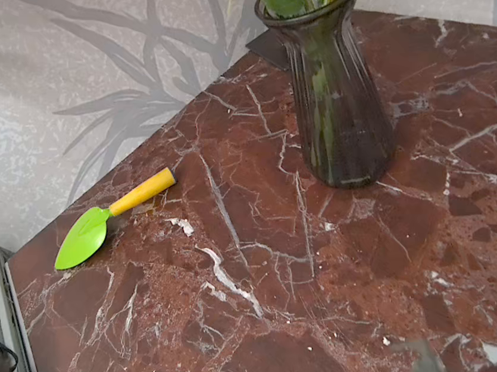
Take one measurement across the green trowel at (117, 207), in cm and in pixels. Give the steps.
True size ≈ 19.6 cm
Edges: (55, 261), (161, 170)
Size in the image = sqrt((161 - 55)^2 + (261 - 170)^2) = 140 px
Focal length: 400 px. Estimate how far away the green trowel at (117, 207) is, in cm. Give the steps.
Distance = focal length * true size / size in the image = 400 * 19.6 / 140 = 56.0 cm
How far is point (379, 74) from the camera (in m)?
0.572
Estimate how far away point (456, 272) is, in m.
0.354
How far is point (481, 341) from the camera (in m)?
0.313
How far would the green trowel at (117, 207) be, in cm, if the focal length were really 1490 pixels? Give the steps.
Distance = focal length * true size / size in the image = 1490 * 19.6 / 140 = 208.6 cm
